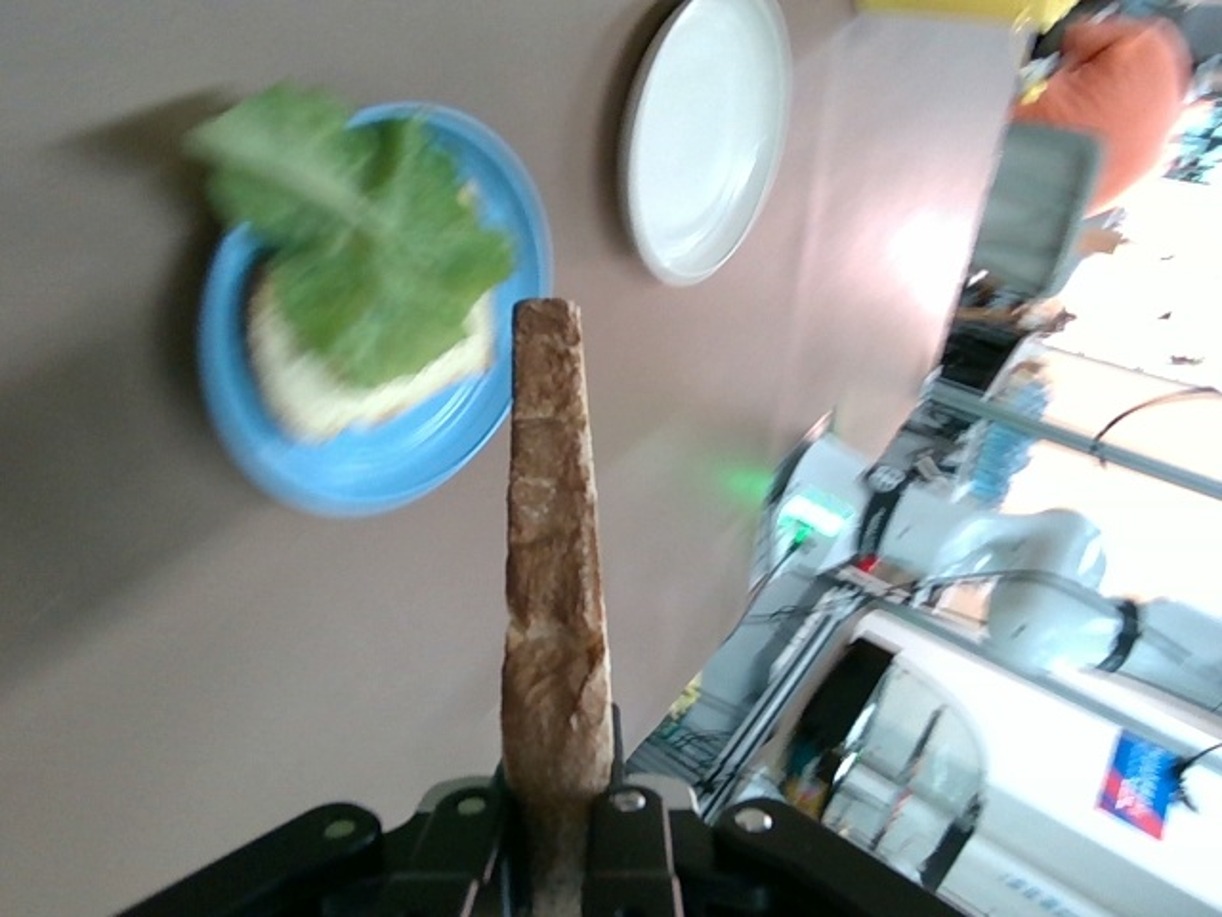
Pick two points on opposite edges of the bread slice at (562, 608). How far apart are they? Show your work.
Physical size ≈ 1.7 cm
Edge pixels: (508, 608), (602, 608)
Size in the image = 602 − 508 = 94 px
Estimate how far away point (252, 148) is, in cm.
26.3
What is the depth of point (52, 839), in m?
0.346
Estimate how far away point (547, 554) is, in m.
0.139
